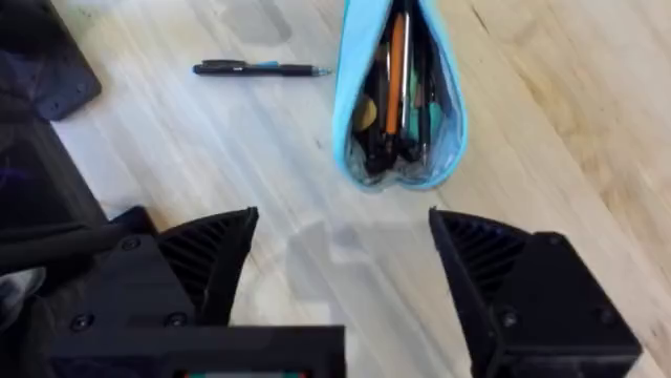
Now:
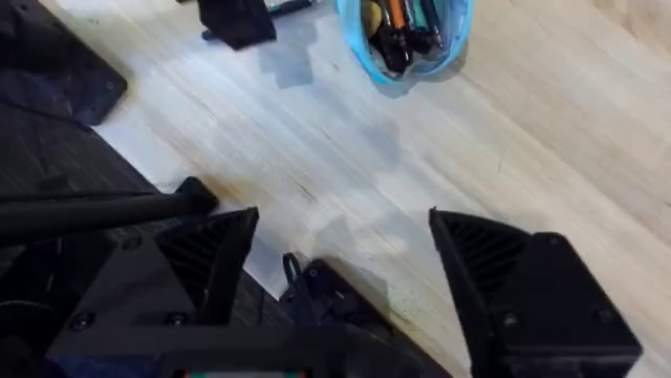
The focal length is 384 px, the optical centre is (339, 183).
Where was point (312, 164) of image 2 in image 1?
[266, 232]
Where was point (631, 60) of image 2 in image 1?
[598, 230]
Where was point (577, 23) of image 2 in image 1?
[559, 178]
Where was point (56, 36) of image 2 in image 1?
[38, 19]
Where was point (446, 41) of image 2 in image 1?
[430, 164]
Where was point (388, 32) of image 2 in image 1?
[378, 132]
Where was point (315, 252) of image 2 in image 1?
[242, 321]
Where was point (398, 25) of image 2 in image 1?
[389, 131]
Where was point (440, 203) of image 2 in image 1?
[380, 310]
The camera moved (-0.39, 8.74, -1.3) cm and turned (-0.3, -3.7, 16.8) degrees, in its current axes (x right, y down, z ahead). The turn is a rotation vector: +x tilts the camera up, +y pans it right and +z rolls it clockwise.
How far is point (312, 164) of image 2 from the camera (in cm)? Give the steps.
Match in image 1: (266, 232)
Lens distortion: small
With the camera's turn undone = (266, 232) rotated by (0.3, 3.7, -16.8) degrees = (308, 245)
Shift in y = 245 - 164 = 81 px
Pixels from centre = 245 - 183 = 62 px
Depth = (focal length * move down - pixels from centre * move ahead) / shift = (384 * 8.74 - 62 * (-1.3)) / 81 = (3356.16 - (-80.6)) / 81 = 3436.76 / 81 = 42.4 cm
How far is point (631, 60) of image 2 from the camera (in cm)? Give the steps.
Match in image 1: (598, 230)
Lens distortion: small
With the camera's turn undone = (598, 230) rotated by (0.3, 3.7, -16.8) degrees = (638, 146)
Shift in y = 146 - 60 = 86 px
Pixels from centre = 146 - 183 = -37 px
Depth = (focal length * move down - pixels from centre * move ahead) / shift = (384 * 8.74 - (-37) * (-1.3)) / 86 = (3356.16 - 48.1) / 86 = 3308.06 / 86 = 38.5 cm
